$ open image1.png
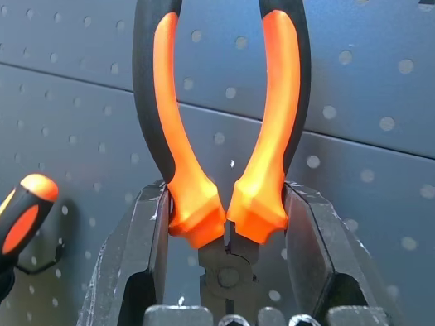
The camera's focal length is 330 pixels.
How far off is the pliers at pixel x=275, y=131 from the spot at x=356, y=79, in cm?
6.4 centimetres
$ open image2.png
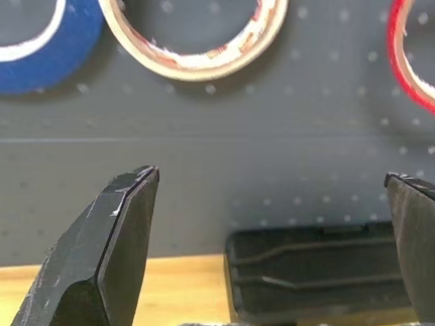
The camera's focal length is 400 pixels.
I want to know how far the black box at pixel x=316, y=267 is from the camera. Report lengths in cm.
29.8 centimetres
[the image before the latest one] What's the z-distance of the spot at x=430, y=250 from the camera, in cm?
14.6 centimetres
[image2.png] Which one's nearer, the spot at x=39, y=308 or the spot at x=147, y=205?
The spot at x=39, y=308
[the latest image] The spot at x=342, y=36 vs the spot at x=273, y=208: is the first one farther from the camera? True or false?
False
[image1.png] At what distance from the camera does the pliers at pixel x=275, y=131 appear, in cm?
12.0 centimetres
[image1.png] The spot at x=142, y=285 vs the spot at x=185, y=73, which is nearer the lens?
The spot at x=142, y=285
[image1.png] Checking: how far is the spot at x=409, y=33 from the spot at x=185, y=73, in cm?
10.9 centimetres
